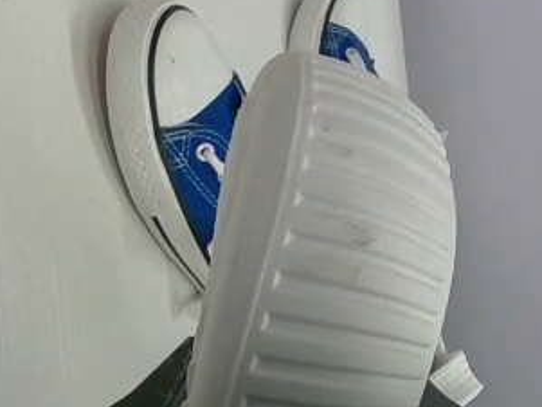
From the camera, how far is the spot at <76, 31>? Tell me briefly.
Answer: Along the camera's viewing axis, the spot at <76, 31> is 0.350 metres out.
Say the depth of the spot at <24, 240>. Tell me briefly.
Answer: The spot at <24, 240> appears at a camera distance of 0.306 metres.
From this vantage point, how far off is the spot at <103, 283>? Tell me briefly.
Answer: Relative to the camera, the spot at <103, 283> sits at a depth of 0.343 metres.
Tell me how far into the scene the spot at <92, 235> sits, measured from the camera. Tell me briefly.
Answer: The distance between the lens and the spot at <92, 235> is 0.341 metres.
